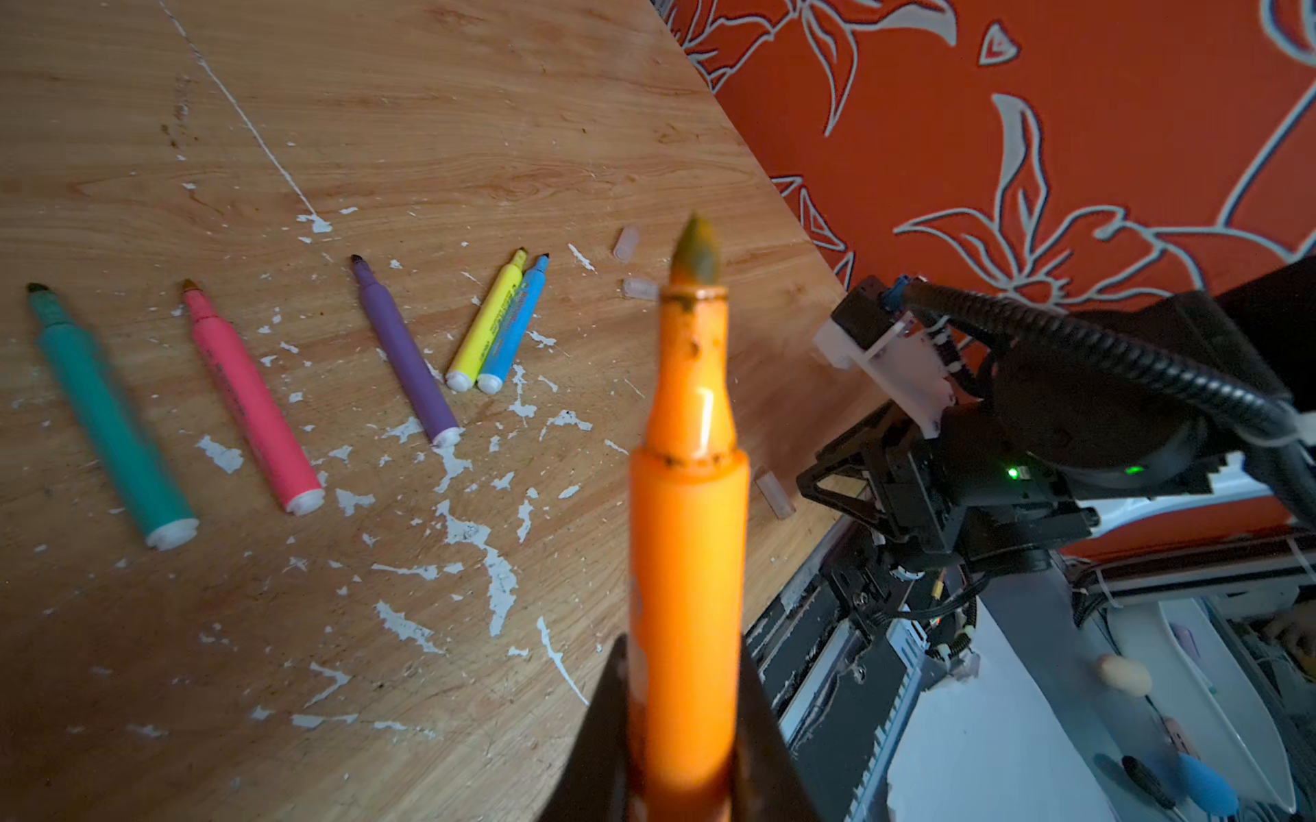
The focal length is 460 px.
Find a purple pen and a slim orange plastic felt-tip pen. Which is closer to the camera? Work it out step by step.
Purple pen: at (381, 309), depth ≈ 26.5 cm
Slim orange plastic felt-tip pen: at (687, 464), depth ≈ 5.2 cm
Depths: 5.2 < 26.5
Closer: slim orange plastic felt-tip pen
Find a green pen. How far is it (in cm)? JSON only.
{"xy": [130, 457], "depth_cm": 18.6}
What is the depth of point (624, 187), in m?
0.458
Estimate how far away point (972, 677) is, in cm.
40.3
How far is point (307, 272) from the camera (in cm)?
26.4
